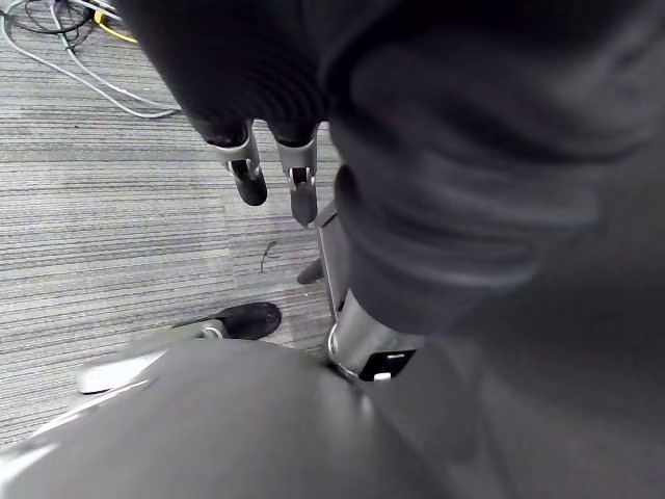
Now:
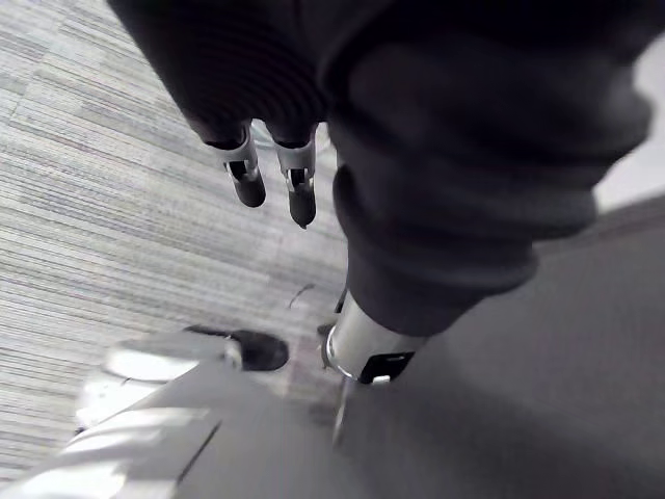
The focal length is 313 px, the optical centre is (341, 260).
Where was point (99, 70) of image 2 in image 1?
out of view
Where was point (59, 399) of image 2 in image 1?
hidden
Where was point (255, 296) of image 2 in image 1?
[223, 273]
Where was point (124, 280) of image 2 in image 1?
[83, 310]
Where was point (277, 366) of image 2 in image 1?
[274, 326]
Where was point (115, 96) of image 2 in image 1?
out of view
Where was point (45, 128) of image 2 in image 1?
out of view
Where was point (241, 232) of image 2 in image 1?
[179, 217]
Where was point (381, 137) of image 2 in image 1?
on the gripper
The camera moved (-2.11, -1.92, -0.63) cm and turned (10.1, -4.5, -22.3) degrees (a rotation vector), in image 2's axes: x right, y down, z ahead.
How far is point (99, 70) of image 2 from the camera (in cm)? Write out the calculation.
Match in image 1: out of view, so can't triangulate
Depth ≈ 52.7 cm
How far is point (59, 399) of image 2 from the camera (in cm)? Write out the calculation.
Match in image 1: hidden, so can't triangulate
Depth ≈ 45.6 cm
